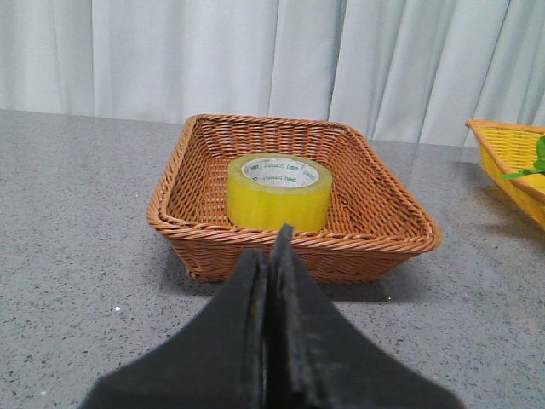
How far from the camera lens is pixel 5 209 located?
17.12 inches

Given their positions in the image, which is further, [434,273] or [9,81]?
[9,81]

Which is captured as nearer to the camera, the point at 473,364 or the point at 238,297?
the point at 238,297

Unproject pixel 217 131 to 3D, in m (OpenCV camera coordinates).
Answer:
(-0.080, -0.078, 0.601)

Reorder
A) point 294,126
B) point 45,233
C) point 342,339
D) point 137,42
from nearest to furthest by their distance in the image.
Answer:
point 342,339, point 45,233, point 294,126, point 137,42

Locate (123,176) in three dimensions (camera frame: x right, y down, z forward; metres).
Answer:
(-0.193, -0.011, 0.540)

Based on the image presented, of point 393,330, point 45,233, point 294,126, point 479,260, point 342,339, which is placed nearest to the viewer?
point 342,339

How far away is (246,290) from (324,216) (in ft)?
1.120

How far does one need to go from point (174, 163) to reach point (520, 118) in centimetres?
72.0

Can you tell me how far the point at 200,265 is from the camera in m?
0.341

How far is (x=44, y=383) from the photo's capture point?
25.5 cm

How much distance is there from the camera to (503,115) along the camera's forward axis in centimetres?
82.5

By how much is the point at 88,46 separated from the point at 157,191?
476 millimetres

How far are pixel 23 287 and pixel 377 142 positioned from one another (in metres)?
0.640

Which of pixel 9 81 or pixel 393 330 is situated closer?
pixel 393 330

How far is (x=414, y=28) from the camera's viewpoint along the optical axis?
2.414 ft

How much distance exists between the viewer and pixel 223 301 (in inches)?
3.44

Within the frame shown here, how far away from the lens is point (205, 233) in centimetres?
30.4

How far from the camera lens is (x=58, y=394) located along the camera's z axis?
24.9cm

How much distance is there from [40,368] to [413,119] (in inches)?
29.03

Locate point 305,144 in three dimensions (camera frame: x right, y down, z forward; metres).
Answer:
(0.048, -0.061, 0.618)

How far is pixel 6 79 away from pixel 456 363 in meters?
0.791

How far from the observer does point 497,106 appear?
81.2 cm
